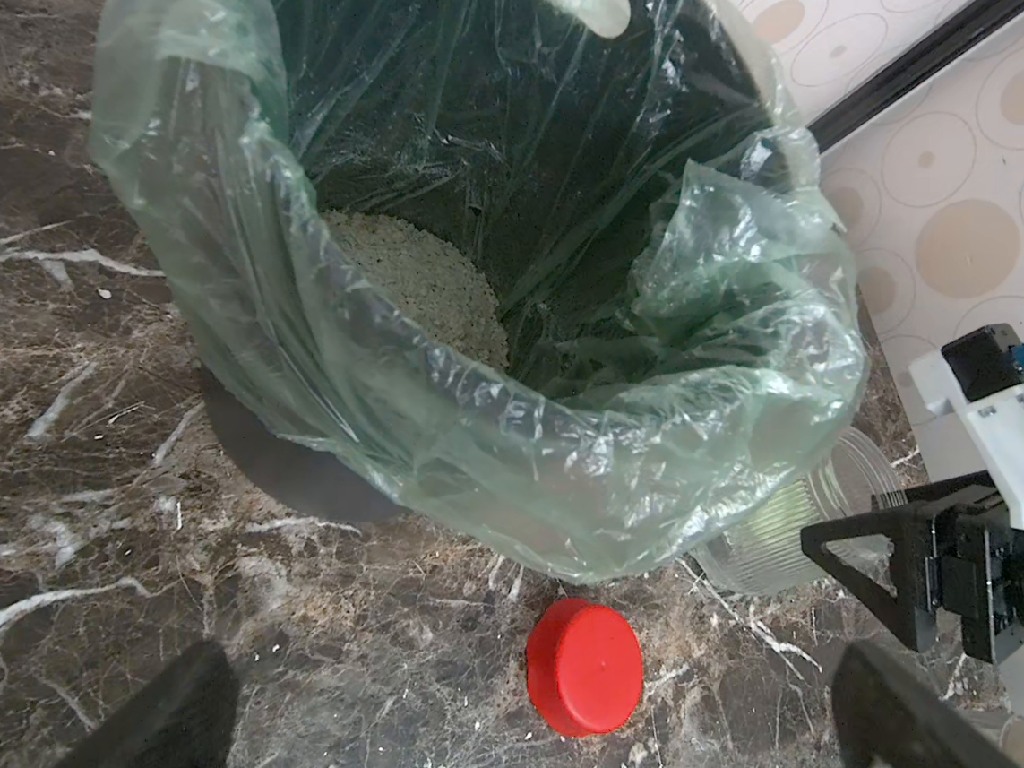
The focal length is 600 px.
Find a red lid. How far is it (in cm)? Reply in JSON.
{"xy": [584, 669], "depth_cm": 35.4}
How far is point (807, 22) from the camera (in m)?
0.65
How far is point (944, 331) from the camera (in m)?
0.71
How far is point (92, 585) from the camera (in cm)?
28.0
